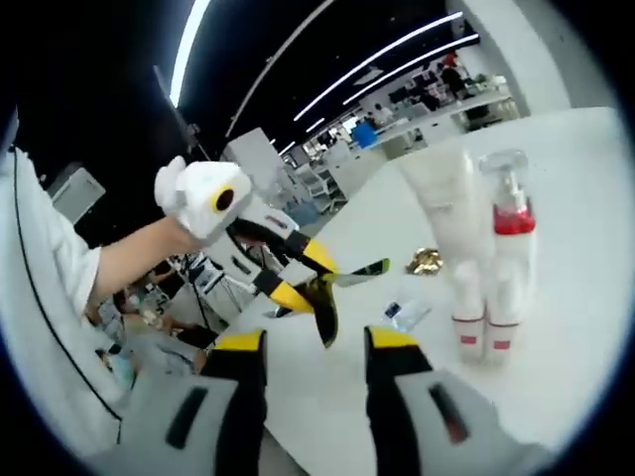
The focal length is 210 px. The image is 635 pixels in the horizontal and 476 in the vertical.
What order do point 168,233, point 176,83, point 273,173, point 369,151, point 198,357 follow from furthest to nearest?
point 273,173, point 369,151, point 176,83, point 198,357, point 168,233

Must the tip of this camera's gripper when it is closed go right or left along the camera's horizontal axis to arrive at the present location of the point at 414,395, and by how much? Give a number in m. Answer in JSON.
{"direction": "right", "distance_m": 0.021}

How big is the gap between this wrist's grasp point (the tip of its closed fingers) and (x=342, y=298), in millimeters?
235

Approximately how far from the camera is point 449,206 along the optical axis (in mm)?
129

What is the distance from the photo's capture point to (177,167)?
0.154m

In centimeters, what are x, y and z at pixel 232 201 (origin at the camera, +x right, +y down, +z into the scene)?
(-7.7, -3.3, 18.3)

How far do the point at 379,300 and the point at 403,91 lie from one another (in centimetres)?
514.0

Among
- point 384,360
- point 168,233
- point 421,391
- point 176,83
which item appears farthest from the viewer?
point 176,83

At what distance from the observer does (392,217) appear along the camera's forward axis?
1.633 feet

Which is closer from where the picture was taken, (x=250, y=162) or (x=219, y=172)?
(x=219, y=172)

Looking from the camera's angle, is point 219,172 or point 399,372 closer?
point 399,372

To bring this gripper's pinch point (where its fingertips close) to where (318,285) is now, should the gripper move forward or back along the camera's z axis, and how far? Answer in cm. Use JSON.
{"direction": "forward", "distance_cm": 5.3}

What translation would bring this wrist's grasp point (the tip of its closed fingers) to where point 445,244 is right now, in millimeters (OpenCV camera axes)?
(96, -49, 20)

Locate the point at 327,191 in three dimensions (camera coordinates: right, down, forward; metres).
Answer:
(0.203, -0.732, 3.362)

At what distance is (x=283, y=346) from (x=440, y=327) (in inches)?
10.09

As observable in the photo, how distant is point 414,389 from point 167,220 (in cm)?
27.0

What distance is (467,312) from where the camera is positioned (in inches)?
4.22

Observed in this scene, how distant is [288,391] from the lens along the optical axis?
9.10 inches

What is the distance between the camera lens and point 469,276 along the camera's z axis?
102 mm

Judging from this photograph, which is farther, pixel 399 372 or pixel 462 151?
pixel 462 151

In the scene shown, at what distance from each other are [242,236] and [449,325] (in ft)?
0.855

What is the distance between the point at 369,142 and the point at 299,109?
121.70 inches

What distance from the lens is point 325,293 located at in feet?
0.561

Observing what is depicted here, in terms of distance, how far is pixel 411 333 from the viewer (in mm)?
213

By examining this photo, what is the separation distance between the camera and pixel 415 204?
478mm

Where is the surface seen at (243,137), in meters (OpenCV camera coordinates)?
(-1.669, -2.305, 4.244)

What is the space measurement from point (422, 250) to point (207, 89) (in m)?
3.269
